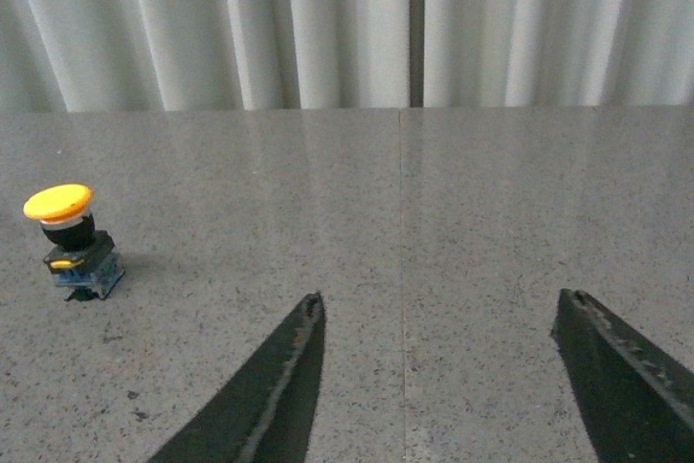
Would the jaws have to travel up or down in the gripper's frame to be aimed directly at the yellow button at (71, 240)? down
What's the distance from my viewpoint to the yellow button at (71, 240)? 31.1 centimetres
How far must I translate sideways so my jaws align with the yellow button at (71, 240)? 21.4 centimetres to the left
